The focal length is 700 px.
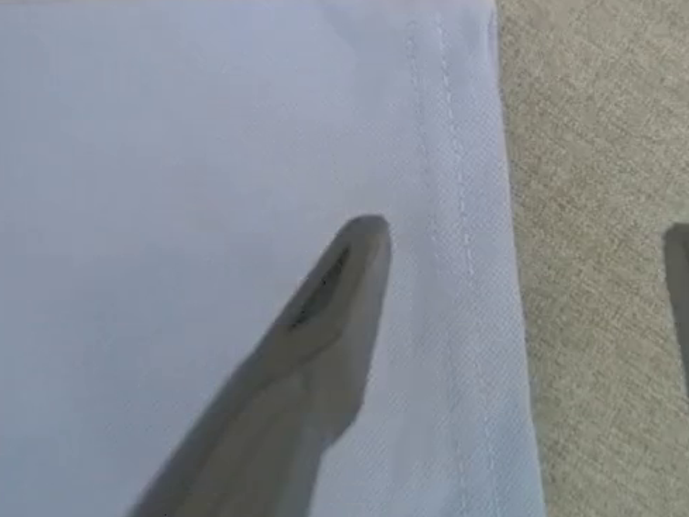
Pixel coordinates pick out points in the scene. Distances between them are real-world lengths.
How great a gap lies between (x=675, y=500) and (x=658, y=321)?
0.128 ft

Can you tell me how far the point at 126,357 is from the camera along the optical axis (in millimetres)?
150

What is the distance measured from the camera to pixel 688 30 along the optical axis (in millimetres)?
150

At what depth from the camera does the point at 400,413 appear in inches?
5.87

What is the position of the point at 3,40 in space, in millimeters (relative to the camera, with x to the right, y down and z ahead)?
(-66, -44, 149)

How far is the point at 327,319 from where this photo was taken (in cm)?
9.0

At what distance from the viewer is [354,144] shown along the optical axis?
0.147m

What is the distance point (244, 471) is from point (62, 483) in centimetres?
9.1

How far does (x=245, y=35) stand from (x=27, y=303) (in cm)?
6.7

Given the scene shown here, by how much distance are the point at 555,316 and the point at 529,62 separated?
5.7 centimetres

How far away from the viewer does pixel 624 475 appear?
0.148 m

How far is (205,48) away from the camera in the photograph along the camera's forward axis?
14.6 cm

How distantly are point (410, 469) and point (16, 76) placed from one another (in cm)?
11.1

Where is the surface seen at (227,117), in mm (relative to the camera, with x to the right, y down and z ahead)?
(-23, -29, 147)

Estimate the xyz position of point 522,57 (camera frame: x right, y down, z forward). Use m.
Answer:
(0.039, -0.045, 0.149)

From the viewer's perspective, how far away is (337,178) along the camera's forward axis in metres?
0.147

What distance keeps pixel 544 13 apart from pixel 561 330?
0.236ft

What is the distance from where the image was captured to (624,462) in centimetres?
14.8
